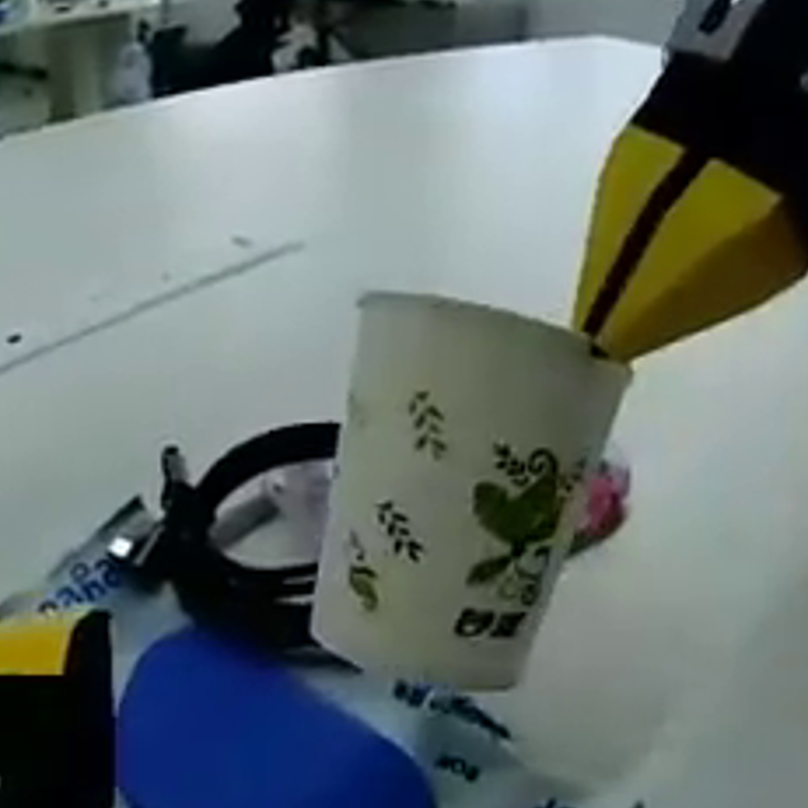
the depth move for the white power strip to reach the paper cup, relative to the camera, is closer
direction to move the paper cup to reach the white power strip, left or right: left
